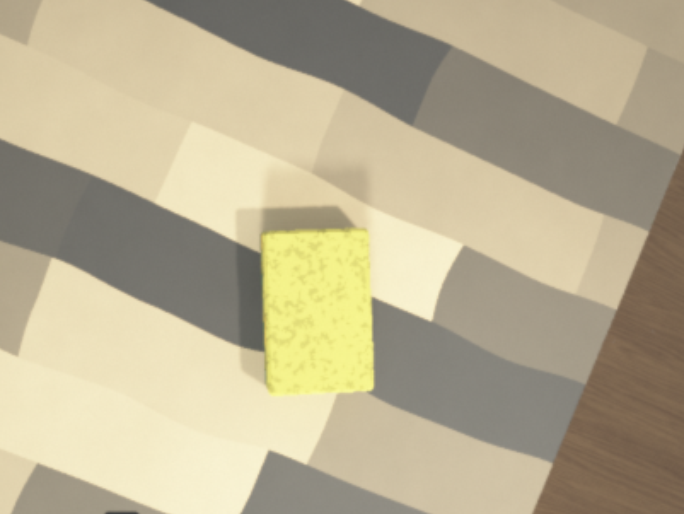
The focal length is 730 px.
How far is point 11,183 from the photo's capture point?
0.405 meters

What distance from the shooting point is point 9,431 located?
40.9 centimetres

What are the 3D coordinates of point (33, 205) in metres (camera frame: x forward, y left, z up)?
(0.408, 0.176, 0.029)

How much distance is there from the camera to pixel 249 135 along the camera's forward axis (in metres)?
0.430

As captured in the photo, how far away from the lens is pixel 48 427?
1.355ft

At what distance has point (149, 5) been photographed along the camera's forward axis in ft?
1.367

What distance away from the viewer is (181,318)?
0.425m

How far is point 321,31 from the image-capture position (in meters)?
0.436

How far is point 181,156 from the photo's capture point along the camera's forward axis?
1.387 ft

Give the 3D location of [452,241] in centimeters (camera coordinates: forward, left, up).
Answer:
(45.5, -6.7, 0.9)
